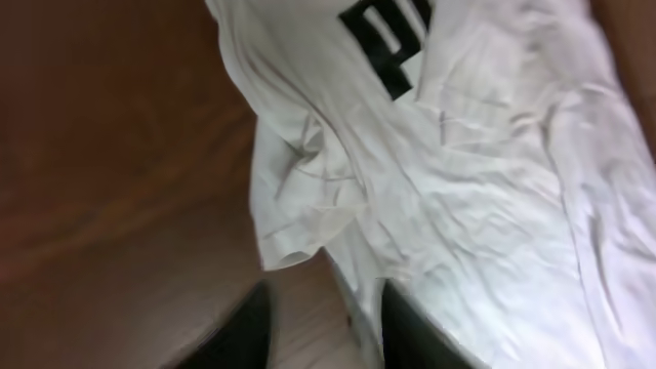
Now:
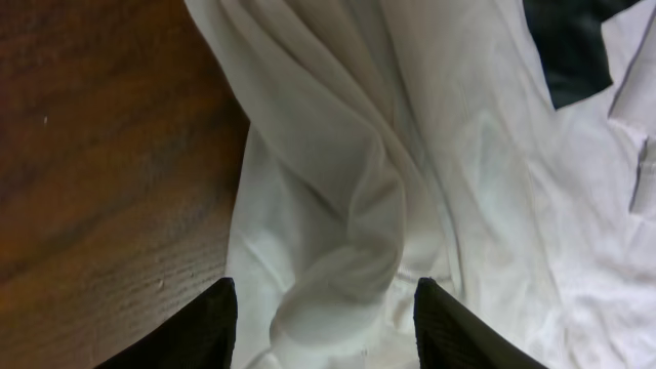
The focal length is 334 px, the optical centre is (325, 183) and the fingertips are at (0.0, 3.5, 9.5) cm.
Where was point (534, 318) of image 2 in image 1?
[406, 200]
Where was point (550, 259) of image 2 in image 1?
[405, 170]
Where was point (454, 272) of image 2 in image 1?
[358, 177]
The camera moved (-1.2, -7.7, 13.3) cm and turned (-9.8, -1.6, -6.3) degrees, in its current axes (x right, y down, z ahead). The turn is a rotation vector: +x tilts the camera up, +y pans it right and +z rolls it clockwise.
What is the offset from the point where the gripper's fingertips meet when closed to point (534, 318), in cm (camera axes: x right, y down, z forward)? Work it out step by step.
In image 1: (406, 200)
Lens distortion: small
Corrected for the turn = (406, 200) rotated by (9.8, 1.6, 6.3) degrees = (417, 152)
Disparity in y = 152 - 318 = -166 px
Pixels from centre = 152 - 183 = -31 px
Depth = (focal length * move down - pixels from centre * move ahead) / disparity = (334 * (-7.7) - (-31) * 13.3) / (-166) = (-2571.8 - (-412.3)) / (-166) = -2159.5 / (-166) = 13.0 cm
Right of the camera: about 8.3 cm
Down from the camera: about 5.3 cm
From the fingertips = (right, down, depth) - fingertips = (8.3, 5.3, 13.0) - (0.0, 3.5, 9.5) = (8.3, 1.8, 3.5) cm
Between the fingers? no
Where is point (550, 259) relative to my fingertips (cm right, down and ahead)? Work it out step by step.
In image 1: (405, 170)
Lens distortion: small
Corrected for the turn = (405, 170) rotated by (9.8, 1.6, 6.3) degrees = (421, 121)
Disparity in y = 121 - 259 = -138 px
Pixels from centre = 121 - 183 = -62 px
Depth = (focal length * move down - pixels from centre * move ahead) / disparity = (334 * (-7.7) - (-62) * 13.3) / (-138) = (-2571.8 - (-824.6)) / (-138) = -1747.2 / (-138) = 12.7 cm
Right of the camera = (x - centre x) * depth / focal length = (550 - 325) * 12.7 / 334 = 8.6 cm
Down from the camera = (y - centre y) * depth / focal length = (259 - 183) * 12.7 / 334 = 2.9 cm
From the fingertips = (right, down, depth) - fingertips = (8.6, 2.9, 12.7) - (0.0, 3.5, 9.5) = (8.6, -0.6, 3.2) cm
Between the fingers? no
